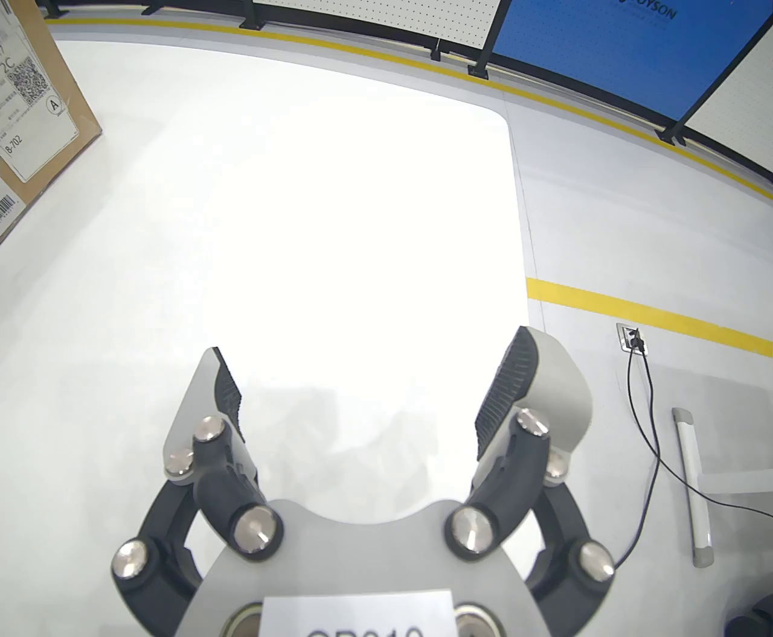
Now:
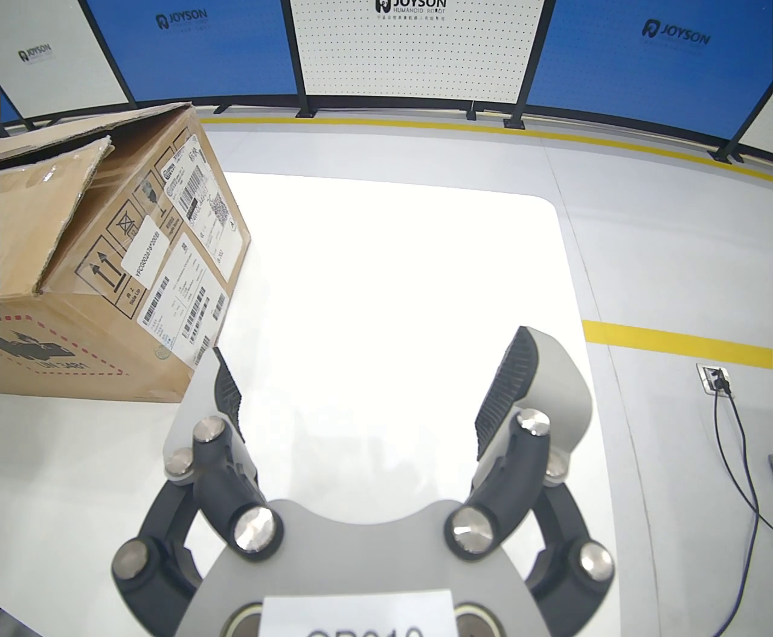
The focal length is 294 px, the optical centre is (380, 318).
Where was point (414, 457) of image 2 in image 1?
[320, 370]
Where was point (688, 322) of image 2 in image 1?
[613, 285]
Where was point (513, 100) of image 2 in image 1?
[479, 45]
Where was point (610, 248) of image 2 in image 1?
[554, 210]
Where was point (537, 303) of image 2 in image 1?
[478, 217]
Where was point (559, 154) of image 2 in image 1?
[519, 112]
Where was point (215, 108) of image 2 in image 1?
[144, 9]
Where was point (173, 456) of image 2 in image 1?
on the gripper
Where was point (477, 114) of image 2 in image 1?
[442, 55]
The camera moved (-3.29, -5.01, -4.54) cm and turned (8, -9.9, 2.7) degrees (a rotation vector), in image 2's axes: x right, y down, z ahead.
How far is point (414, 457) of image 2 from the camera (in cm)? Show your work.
In image 1: (320, 370)
Lens distortion: small
Corrected for the turn = (320, 370) rotated by (-8, 9.9, -2.7) degrees = (374, 414)
Shift in y = 414 - 457 = -43 px
Pixels from centre = 414 - 318 = 96 px
Depth = (focal length * move down - pixels from centre * move ahead) / shift = (294 * (-5.01) - 96 * (-4.54)) / (-43) = (-1472.94 - (-435.84)) / (-43) = -1037.1 / (-43) = 24.1 cm
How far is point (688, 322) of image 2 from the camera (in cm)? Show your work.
In image 1: (613, 285)
Lens distortion: too large to triangulate
Estimated depth ≈ 109.2 cm
